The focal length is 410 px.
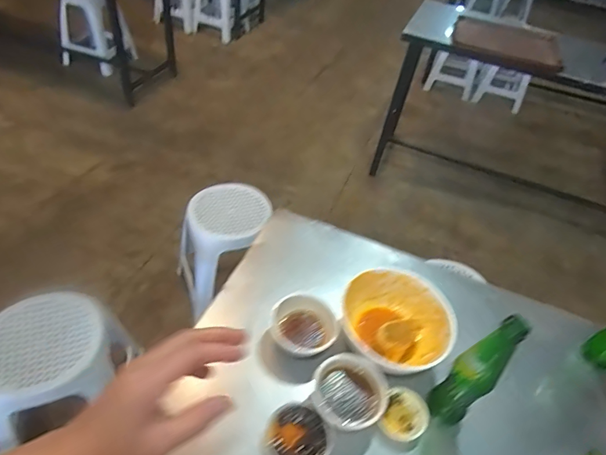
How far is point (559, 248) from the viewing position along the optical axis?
2.04m

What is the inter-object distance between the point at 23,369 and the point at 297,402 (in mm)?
707

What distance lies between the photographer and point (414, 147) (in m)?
2.67

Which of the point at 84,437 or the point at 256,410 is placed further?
the point at 256,410

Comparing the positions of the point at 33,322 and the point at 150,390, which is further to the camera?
the point at 33,322

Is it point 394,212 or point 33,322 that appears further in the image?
point 394,212

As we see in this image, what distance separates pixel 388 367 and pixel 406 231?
1492 mm

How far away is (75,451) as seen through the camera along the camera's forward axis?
0.883 ft

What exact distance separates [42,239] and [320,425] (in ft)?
5.05

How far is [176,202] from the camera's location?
7.161ft

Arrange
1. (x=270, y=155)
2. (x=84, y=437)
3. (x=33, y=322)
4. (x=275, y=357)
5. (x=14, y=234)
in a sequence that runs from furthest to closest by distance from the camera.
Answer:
(x=270, y=155), (x=14, y=234), (x=33, y=322), (x=275, y=357), (x=84, y=437)

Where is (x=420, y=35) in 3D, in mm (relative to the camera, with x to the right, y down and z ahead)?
(513, -838, 1793)

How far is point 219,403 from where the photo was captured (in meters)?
0.30

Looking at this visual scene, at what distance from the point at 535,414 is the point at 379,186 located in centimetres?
174.3

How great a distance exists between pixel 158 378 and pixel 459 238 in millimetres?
1898

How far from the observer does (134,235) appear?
175.7 centimetres

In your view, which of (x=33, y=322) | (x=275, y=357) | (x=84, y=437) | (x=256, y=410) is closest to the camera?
(x=84, y=437)

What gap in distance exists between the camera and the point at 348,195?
7.368 feet

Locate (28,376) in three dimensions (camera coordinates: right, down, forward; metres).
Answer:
(-0.609, 0.332, 0.912)

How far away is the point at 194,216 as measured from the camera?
4.373 ft

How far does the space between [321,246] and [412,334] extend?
0.27 meters

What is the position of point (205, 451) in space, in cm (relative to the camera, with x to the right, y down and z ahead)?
(-12.8, 29.4, 53.9)

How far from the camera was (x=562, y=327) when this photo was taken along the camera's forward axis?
758mm
